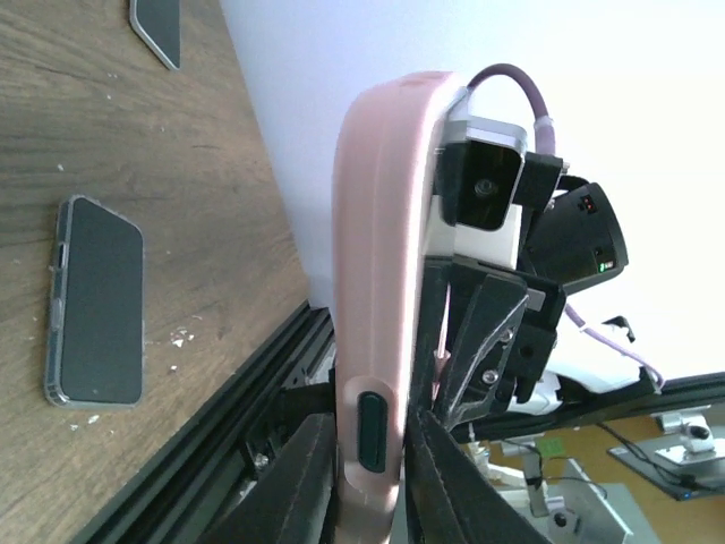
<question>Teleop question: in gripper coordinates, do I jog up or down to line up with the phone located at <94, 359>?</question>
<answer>down</answer>
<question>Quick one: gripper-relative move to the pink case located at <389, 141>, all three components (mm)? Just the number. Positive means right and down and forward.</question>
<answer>(3, -61, 3)</answer>
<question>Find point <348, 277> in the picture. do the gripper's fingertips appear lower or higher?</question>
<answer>lower</answer>
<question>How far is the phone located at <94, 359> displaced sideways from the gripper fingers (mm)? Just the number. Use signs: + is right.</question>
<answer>-184</answer>
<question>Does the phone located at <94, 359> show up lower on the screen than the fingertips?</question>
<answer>no</answer>
